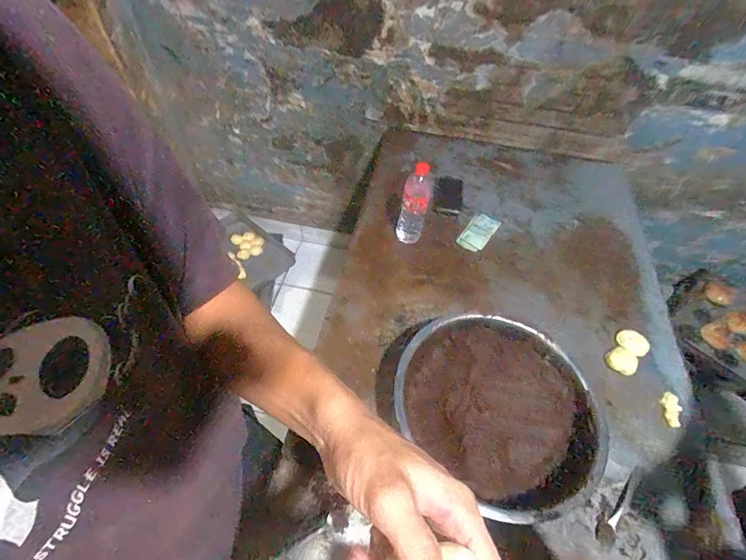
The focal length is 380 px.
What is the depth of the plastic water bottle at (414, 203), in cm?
100.2
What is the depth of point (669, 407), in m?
0.806
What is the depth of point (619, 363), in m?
0.836
